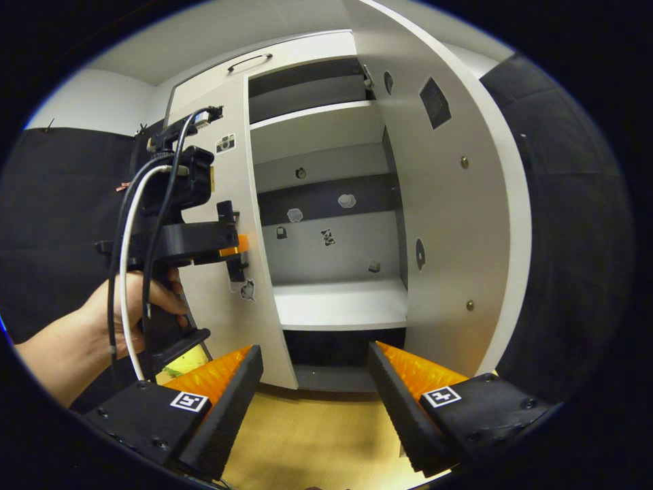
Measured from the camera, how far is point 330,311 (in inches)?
17.18

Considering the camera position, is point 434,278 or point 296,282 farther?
point 296,282

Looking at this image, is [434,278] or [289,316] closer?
[434,278]

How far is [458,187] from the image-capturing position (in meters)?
0.117

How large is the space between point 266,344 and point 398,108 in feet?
1.525

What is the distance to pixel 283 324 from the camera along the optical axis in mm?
398

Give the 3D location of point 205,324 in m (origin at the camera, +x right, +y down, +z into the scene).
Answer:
(-0.253, 0.192, 0.381)

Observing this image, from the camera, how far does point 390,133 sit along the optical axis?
0.925ft

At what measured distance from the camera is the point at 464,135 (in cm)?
8.6

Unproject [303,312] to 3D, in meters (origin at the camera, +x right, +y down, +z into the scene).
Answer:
(-0.049, 0.163, 0.446)

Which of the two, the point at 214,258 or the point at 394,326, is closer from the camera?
the point at 214,258

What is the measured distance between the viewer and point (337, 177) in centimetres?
58.6

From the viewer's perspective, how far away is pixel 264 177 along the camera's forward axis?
2.052 ft

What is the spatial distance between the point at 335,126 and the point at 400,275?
46.5cm

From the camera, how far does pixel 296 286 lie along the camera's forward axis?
630mm

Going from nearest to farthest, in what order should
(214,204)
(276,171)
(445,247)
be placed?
(445,247) < (214,204) < (276,171)

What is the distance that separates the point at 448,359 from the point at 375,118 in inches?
18.76

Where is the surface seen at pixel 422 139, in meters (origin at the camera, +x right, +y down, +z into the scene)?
(0.087, -0.106, 0.159)

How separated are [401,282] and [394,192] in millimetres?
264

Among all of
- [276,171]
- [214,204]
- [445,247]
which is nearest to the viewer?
[445,247]

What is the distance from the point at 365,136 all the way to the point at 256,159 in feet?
1.053

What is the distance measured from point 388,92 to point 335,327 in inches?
17.18

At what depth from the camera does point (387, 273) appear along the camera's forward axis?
1.999ft
